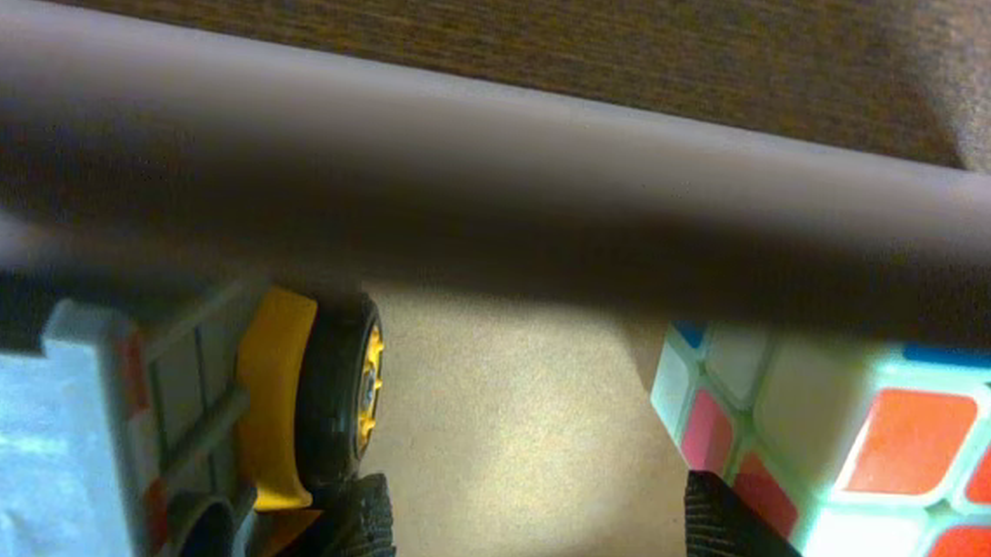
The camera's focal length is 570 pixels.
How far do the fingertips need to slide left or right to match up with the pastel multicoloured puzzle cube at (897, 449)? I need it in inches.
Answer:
Right: 1.8 inches
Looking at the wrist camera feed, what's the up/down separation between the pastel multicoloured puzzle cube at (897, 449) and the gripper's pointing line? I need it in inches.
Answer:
Up: 1.0 inches
